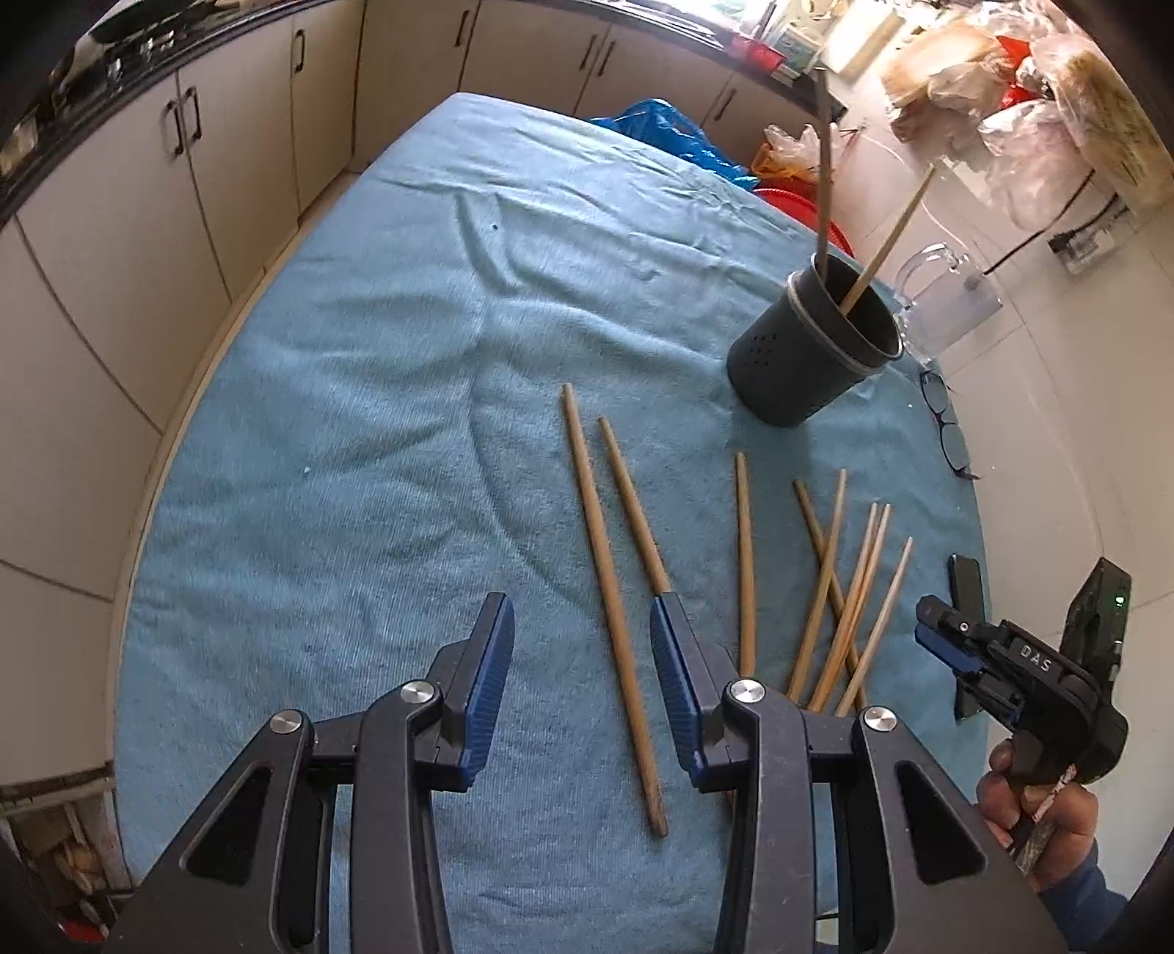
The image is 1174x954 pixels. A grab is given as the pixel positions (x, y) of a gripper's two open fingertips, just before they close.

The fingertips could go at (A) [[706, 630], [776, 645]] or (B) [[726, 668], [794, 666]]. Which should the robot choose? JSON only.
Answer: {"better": "A", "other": "blocked"}

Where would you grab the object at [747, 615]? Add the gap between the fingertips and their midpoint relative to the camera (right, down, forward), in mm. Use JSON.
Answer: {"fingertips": [[712, 602], [772, 605]], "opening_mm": 43, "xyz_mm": [87, 62, 230]}

